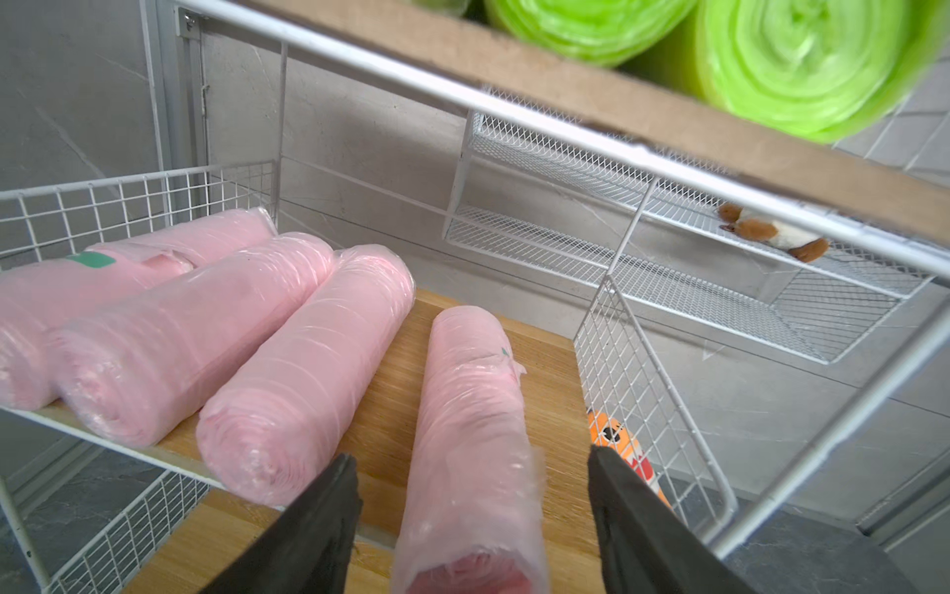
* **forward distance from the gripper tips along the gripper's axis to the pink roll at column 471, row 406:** 40 mm
